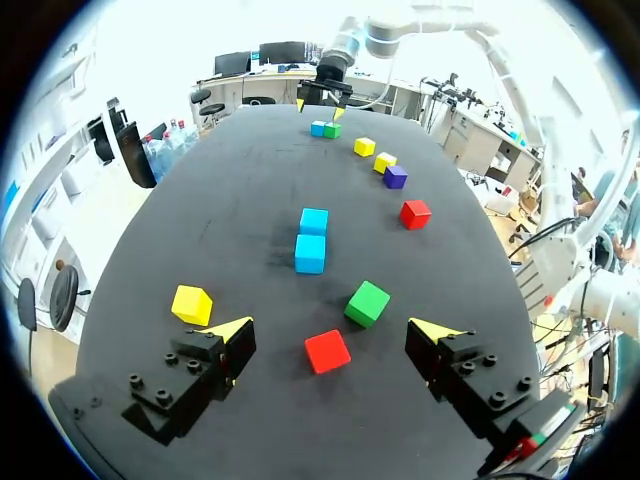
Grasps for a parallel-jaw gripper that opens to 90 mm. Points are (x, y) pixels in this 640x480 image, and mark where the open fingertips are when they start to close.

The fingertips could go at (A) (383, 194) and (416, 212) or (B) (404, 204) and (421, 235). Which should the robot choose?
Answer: B

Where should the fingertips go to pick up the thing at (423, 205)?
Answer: [[400, 202], [425, 237]]

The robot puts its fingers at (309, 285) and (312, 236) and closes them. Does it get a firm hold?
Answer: Yes

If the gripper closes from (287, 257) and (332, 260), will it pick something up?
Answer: Yes

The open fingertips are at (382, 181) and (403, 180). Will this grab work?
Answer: Yes

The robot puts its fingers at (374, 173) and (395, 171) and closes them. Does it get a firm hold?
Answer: No

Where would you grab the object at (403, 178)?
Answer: [[378, 183], [412, 185]]

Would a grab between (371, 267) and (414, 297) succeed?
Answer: No

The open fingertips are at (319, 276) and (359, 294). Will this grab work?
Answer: No

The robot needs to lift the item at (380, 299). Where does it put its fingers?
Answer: [[343, 294], [385, 321]]

